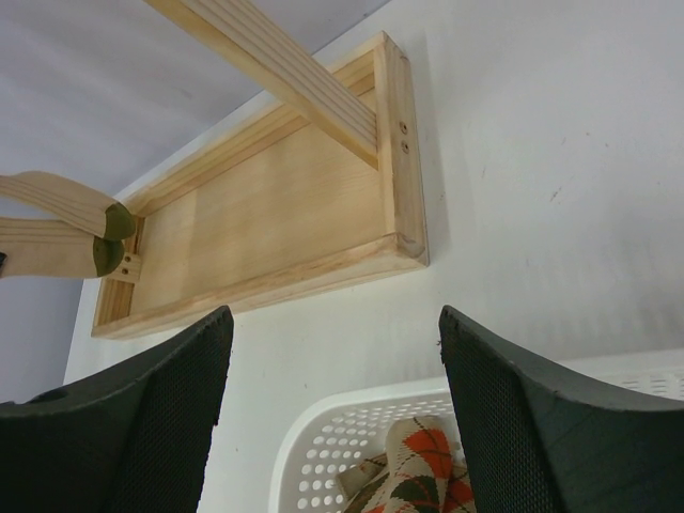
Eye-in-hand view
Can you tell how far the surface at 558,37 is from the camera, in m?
0.348 m.
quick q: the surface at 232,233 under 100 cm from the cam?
Yes.
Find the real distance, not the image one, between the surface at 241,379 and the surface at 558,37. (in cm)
46.3 cm.
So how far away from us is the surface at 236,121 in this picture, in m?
0.661 m.
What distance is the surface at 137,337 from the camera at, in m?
0.650 m.
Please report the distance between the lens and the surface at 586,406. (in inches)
2.5 in.
